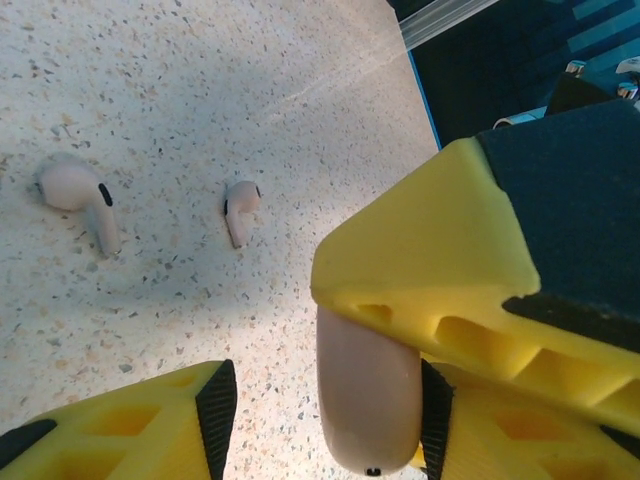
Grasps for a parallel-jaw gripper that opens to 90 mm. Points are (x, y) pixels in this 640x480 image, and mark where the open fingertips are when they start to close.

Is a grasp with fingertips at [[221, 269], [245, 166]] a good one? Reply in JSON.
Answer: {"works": true}

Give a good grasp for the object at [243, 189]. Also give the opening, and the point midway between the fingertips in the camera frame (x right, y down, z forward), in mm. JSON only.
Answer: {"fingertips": [[197, 221], [264, 192]], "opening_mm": 52, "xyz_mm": [-41, -16, 188]}

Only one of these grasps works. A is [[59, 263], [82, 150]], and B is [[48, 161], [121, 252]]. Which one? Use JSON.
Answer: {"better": "A", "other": "slips"}

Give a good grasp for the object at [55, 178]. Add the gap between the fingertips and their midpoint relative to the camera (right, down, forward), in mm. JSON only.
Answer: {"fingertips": [[48, 246], [117, 178]], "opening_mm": 36, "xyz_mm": [-78, -10, 128]}

